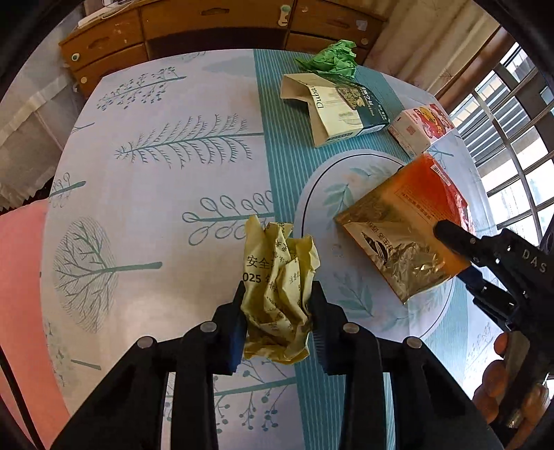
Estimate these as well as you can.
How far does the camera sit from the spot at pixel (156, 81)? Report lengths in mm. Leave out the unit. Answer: 185
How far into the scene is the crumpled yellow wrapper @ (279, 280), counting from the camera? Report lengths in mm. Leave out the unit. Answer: 90
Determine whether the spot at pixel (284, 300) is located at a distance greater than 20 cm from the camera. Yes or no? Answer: No
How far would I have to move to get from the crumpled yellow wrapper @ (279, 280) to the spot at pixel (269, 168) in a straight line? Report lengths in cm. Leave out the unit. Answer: 11.1
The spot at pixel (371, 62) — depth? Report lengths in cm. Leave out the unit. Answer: 55.2
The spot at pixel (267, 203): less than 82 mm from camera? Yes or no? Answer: No
